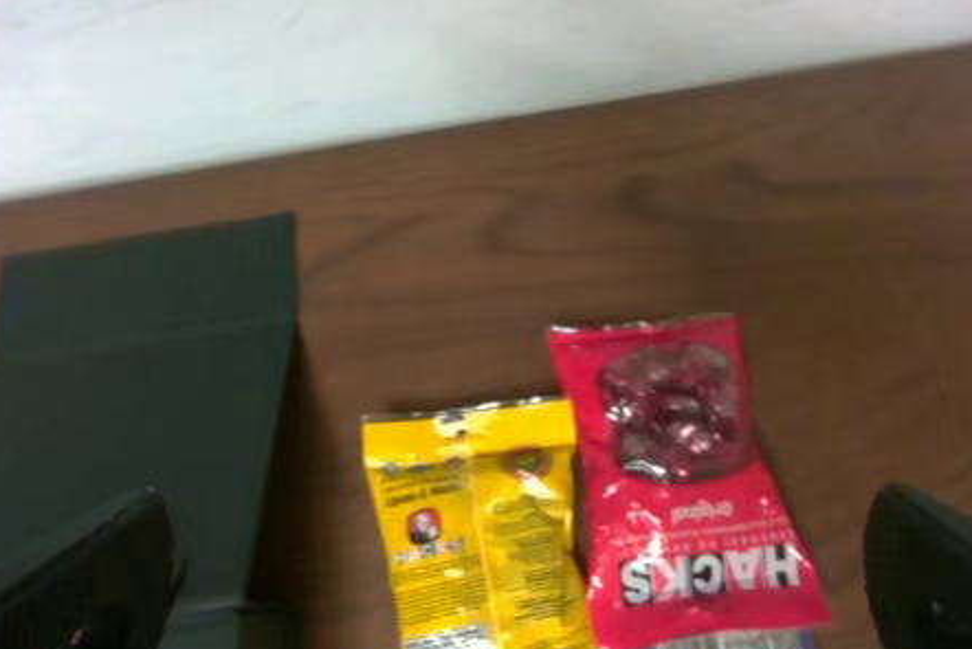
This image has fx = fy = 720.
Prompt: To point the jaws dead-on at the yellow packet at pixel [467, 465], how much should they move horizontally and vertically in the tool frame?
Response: 23mm to the left and 172mm down

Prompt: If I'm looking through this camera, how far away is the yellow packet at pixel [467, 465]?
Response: 375mm

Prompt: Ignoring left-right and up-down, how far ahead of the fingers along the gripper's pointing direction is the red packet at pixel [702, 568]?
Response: 189mm

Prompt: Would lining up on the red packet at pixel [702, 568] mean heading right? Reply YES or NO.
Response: YES

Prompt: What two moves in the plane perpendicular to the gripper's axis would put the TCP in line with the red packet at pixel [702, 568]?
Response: 95mm to the right and 203mm down

